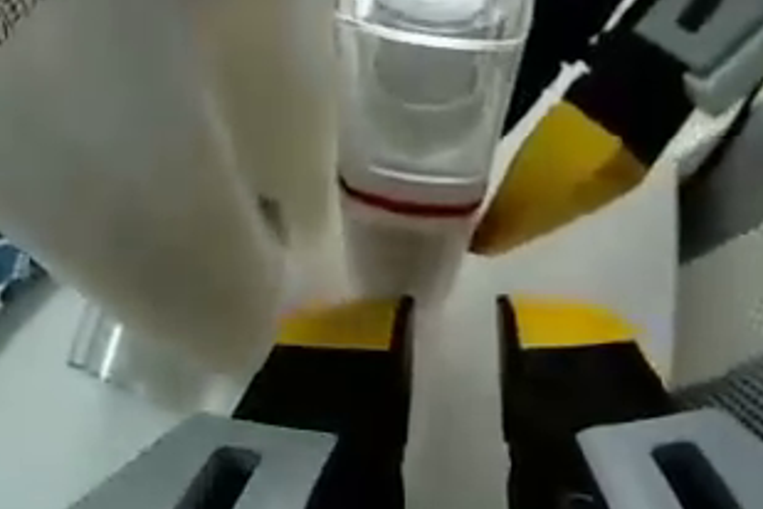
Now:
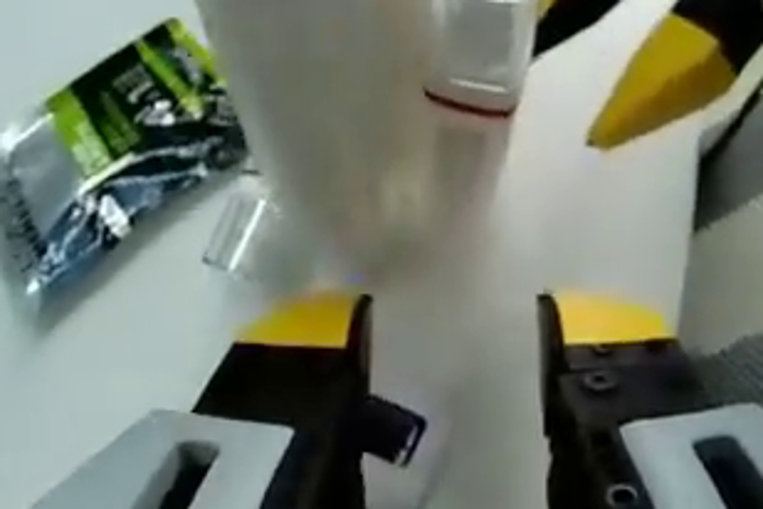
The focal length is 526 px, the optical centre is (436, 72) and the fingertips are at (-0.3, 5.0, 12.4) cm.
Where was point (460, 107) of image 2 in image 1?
[393, 205]
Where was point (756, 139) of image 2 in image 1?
[747, 162]
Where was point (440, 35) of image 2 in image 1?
[350, 96]
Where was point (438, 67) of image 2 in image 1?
[351, 145]
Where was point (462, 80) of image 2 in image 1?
[392, 169]
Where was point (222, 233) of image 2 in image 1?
[89, 327]
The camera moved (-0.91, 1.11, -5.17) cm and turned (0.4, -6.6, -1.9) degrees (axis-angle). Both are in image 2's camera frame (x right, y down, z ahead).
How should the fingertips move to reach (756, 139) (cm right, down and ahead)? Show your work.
Same point in image 1: (747, 162)
Lens distortion: too large to triangulate
Depth ≈ 21.6 cm
Right of the camera ≈ 15.3 cm
Down from the camera ≈ 3.2 cm
From the fingertips = (right, down, depth) − fingertips = (15.3, 3.2, 21.6) − (-0.3, 5.0, 12.4) = (15.6, -1.8, 9.2) cm
Would the fingertips close on that exact spot? no
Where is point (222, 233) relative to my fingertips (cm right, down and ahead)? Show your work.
Same point in image 1: (89, 327)
Lens distortion: too large to triangulate
Depth ≈ 19.6 cm
Right of the camera ≈ -8.8 cm
Down from the camera ≈ 6.6 cm
From the fingertips = (right, down, depth) − fingertips = (-8.8, 6.6, 19.6) − (-0.3, 5.0, 12.4) = (-8.5, 1.6, 7.2) cm
Would the fingertips close on that exact spot? no
